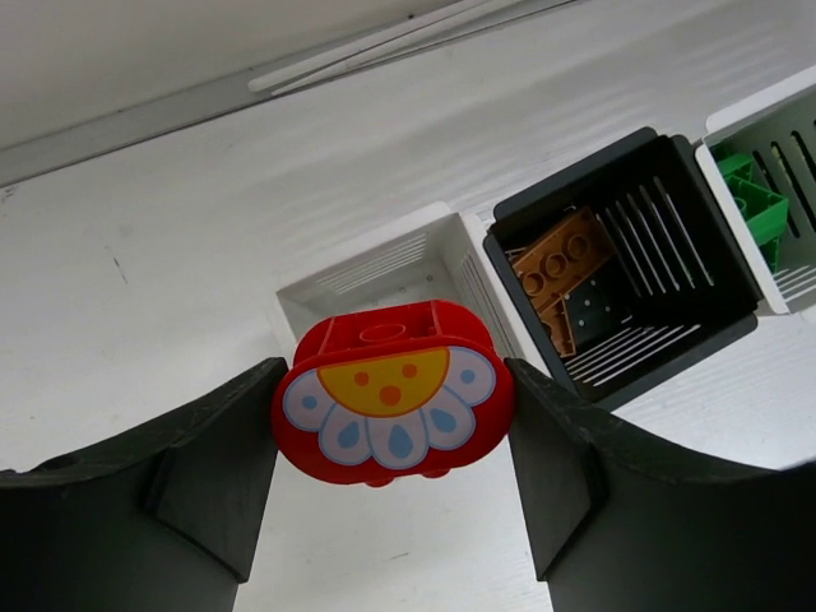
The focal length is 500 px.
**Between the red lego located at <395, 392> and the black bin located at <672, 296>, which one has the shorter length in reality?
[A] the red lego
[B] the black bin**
[A] the red lego

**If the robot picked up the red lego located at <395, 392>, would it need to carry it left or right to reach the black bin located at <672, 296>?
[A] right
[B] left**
[A] right

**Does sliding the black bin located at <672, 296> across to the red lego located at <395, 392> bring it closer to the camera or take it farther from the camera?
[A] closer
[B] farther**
[A] closer

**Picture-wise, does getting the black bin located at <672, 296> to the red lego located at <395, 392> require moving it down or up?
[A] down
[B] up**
[A] down

